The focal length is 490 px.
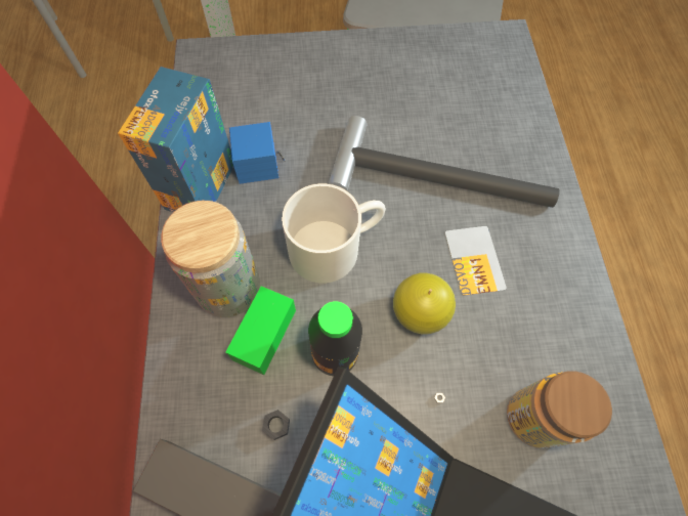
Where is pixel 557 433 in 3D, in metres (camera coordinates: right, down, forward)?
(0.186, 0.154, 0.439)

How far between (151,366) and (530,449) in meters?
0.416

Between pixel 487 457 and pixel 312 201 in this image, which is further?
pixel 312 201

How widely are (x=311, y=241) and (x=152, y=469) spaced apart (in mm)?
303

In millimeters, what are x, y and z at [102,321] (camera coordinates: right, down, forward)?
(-555, 146, 1094)

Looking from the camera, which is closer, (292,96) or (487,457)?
(487,457)

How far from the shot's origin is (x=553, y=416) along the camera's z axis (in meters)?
0.428

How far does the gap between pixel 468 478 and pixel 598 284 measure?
27.7cm

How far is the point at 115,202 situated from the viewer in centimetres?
166.2

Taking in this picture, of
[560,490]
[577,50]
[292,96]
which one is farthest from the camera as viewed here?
[577,50]

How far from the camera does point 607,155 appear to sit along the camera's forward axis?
5.852 ft

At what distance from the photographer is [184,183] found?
0.536m

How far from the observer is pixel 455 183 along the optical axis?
62.9 centimetres

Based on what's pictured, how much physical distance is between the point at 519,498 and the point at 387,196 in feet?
1.205

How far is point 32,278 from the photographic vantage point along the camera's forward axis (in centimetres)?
82.9

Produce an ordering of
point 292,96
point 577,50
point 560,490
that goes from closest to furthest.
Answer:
point 560,490 < point 292,96 < point 577,50

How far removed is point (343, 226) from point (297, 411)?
227 mm

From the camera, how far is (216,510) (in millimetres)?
456

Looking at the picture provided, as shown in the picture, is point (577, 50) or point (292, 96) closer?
point (292, 96)

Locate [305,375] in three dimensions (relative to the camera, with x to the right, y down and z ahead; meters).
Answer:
(-0.043, 0.129, 0.539)

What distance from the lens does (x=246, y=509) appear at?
1.500ft

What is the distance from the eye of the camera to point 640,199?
1.710 meters

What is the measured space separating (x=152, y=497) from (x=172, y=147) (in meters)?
0.340
